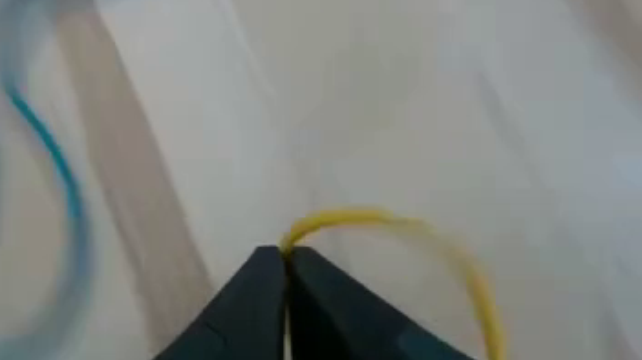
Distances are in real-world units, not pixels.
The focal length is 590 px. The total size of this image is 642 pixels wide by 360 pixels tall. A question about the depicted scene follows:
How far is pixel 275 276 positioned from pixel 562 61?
0.336ft

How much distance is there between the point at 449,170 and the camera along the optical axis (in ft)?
0.467

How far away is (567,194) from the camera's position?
14.3 centimetres

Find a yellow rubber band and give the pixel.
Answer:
[485, 311]

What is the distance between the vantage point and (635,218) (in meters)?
0.142

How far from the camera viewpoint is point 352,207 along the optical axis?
137 millimetres

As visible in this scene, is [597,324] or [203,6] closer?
[597,324]

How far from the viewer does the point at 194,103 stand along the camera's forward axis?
143 millimetres

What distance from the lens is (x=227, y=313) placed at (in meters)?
0.077

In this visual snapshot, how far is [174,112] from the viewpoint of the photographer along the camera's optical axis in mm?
142

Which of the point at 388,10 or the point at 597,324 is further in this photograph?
the point at 388,10

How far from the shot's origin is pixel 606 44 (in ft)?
0.522

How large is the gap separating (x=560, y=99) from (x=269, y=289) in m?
0.099

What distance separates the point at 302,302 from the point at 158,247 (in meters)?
0.053

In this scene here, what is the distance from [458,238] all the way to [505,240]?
10 mm

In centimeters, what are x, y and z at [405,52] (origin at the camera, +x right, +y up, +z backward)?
(2.1, 3.2, -15.3)

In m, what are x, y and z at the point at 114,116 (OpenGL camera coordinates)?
(-0.051, 0.016, -0.140)

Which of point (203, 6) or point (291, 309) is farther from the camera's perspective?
point (203, 6)
